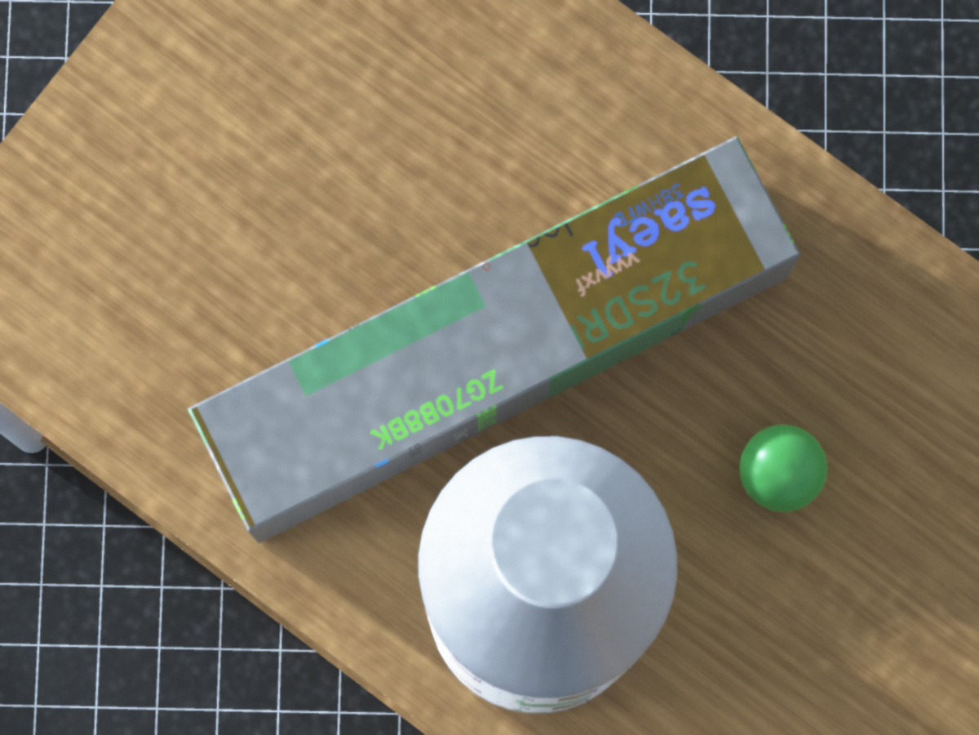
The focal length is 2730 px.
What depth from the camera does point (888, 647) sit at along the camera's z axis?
0.862m

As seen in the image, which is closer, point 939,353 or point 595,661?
point 595,661

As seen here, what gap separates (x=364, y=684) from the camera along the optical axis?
1157 mm

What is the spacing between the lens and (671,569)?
713 mm

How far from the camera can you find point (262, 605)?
116.2 centimetres

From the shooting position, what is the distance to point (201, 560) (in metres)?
1.165

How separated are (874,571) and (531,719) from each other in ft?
0.388

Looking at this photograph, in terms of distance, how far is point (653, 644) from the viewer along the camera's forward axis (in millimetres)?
862

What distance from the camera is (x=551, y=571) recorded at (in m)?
0.651

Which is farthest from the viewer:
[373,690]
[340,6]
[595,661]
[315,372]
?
[373,690]

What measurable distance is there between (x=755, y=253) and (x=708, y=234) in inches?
0.62

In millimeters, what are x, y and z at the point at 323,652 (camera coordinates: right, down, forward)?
(-70, 121, 1159)

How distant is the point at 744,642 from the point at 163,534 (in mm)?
376

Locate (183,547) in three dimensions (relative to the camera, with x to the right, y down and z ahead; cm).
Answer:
(-13.1, 7.7, 116.6)

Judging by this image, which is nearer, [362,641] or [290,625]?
[362,641]

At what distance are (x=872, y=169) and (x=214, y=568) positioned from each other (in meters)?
0.338

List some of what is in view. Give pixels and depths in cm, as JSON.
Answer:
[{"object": "ball", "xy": [783, 468], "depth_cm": 84.3}, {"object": "bottle", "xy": [546, 572], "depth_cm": 65.1}]

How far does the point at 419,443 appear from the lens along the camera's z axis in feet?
2.727
